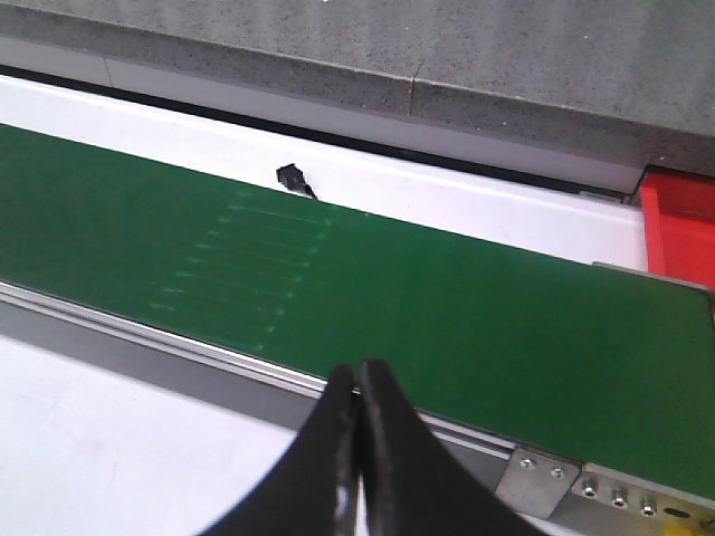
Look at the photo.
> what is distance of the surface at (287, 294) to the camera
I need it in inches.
13.9 in.
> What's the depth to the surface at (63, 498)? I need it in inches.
12.9 in.
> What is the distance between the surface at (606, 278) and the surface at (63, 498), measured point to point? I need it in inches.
14.4 in.
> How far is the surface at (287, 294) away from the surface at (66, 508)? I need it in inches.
7.0 in.
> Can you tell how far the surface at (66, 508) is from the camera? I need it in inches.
12.7 in.
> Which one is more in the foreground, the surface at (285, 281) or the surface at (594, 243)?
The surface at (285, 281).
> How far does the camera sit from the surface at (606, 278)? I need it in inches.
14.6 in.
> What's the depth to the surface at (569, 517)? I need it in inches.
12.4 in.
